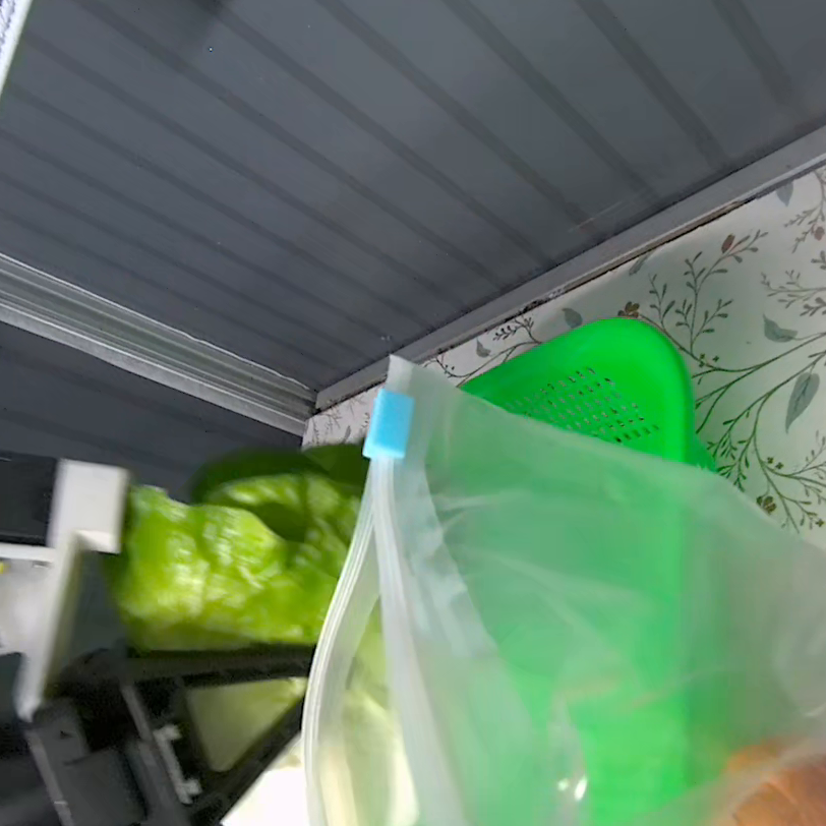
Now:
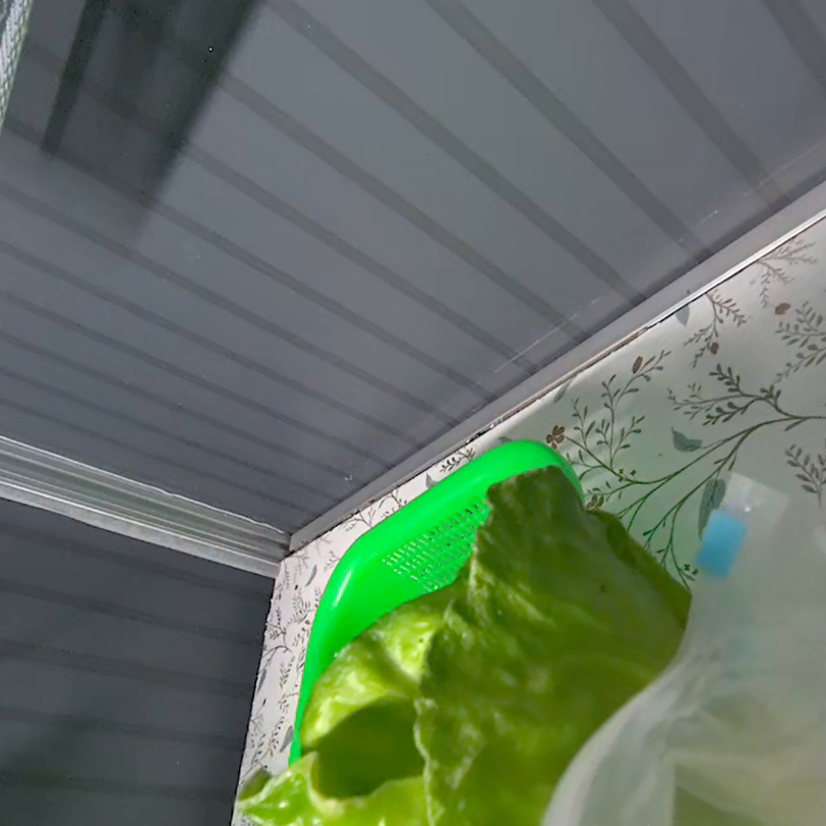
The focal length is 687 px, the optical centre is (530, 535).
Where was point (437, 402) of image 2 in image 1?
[492, 263]
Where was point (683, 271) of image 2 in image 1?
[784, 141]
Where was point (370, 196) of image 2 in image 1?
[463, 25]
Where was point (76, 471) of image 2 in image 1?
[101, 307]
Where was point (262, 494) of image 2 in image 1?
[291, 347]
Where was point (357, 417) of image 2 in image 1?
[406, 273]
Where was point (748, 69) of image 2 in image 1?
out of view
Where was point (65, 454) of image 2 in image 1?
[89, 287]
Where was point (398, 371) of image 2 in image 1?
[458, 227]
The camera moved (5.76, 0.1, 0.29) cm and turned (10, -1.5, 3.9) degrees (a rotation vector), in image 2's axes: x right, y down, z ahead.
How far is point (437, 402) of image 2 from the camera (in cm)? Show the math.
Match in image 1: (492, 263)
Lens distortion: small, but non-square pixels can throw off triangulation
Estimated depth ≈ 63.3 cm
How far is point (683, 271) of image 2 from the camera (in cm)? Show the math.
Match in image 1: (784, 141)
Lens distortion: small, but non-square pixels can throw off triangulation
Estimated depth ≈ 48.1 cm
